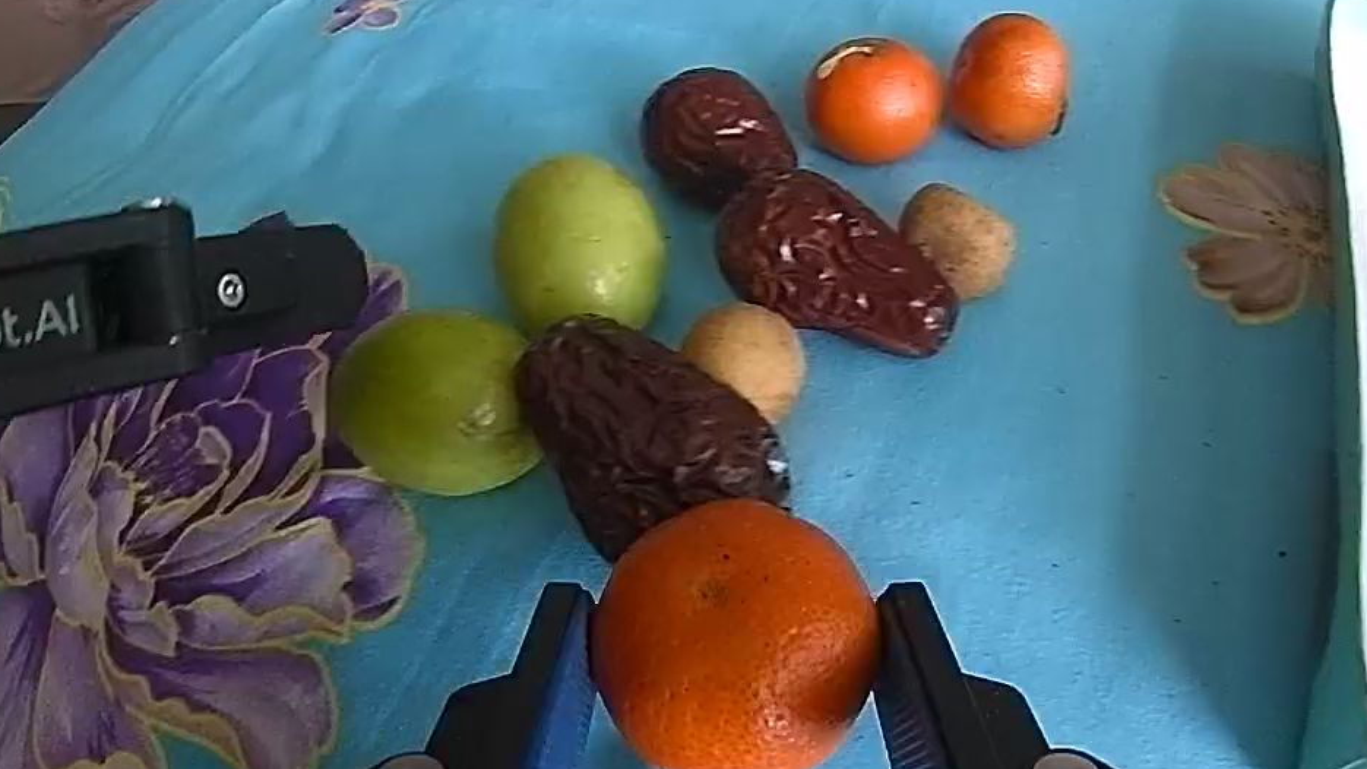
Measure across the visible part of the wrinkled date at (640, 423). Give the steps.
True size ≈ 3.5 cm
Opposite edges: (545, 455), (736, 392)
Apparent size = √((736 - 545)² + (455 - 392)²) = 201 px
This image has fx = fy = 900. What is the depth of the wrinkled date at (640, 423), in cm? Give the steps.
Depth = focal length · true size / apparent size = 900 · 3.5 / 201 = 15.7 cm
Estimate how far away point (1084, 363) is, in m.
0.18
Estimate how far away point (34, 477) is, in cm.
19.9
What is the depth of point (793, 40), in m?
0.27
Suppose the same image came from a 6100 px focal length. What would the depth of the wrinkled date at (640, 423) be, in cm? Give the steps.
Depth = focal length · true size / apparent size = 6100 · 3.5 / 201 = 106.2 cm
